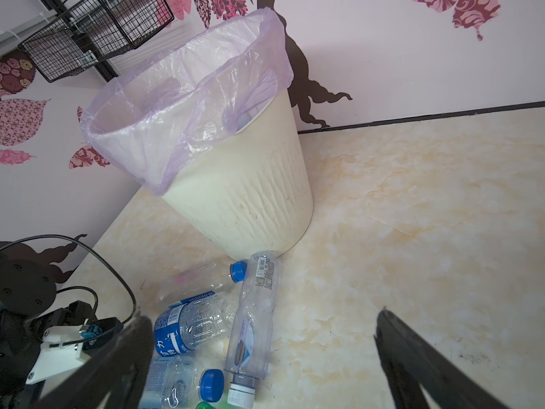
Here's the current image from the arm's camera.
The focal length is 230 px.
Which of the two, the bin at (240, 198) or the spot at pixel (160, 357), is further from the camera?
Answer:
the spot at pixel (160, 357)
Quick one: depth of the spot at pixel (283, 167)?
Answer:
12.4 inches
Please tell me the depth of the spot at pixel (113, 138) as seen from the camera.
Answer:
8.4 inches
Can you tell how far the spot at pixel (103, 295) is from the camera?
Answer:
20.4 inches
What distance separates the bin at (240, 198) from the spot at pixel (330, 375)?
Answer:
9.2 inches
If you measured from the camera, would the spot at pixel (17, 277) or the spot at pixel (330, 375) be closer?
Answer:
the spot at pixel (17, 277)
